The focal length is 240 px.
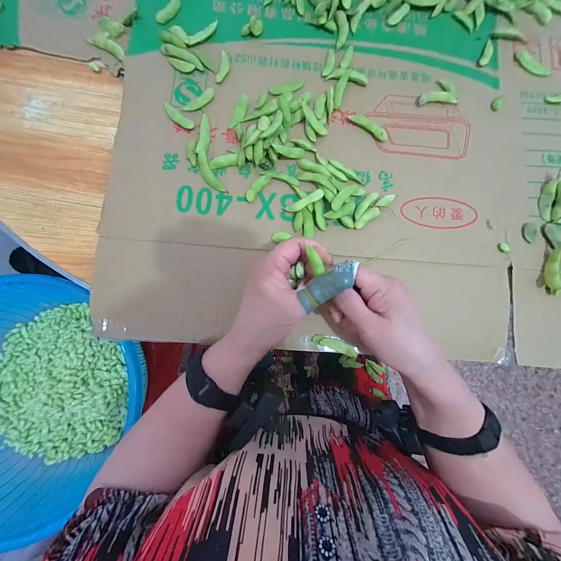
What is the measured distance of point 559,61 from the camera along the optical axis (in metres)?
0.335

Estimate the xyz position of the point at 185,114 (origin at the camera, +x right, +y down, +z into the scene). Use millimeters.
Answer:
(-120, -210, 308)

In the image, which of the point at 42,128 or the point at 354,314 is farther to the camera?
the point at 42,128

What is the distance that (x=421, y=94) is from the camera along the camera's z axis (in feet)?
1.061

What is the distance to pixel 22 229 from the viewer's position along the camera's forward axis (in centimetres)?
29.1

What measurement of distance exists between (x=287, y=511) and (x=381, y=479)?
9.7 cm

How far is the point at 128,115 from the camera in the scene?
30.9 cm

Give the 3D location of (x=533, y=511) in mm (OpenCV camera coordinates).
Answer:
(239, 219, 231)

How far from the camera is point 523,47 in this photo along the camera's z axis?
33.3 centimetres

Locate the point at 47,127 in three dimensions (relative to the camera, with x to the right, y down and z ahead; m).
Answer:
(-0.299, -0.197, 0.313)

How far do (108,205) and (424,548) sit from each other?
432mm

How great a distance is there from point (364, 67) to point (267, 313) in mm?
360

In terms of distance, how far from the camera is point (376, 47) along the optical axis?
13.20 inches

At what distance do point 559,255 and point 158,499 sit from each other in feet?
1.640

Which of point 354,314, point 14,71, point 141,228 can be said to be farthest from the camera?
point 14,71

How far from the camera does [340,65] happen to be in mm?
328

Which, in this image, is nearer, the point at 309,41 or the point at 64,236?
the point at 64,236

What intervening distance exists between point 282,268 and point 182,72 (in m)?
0.300

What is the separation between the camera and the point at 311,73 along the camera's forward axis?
328 millimetres

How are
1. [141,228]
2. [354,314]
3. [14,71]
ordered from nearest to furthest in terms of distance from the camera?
1. [354,314]
2. [141,228]
3. [14,71]

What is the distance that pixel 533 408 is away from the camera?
95.3 centimetres

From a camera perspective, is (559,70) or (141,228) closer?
(141,228)
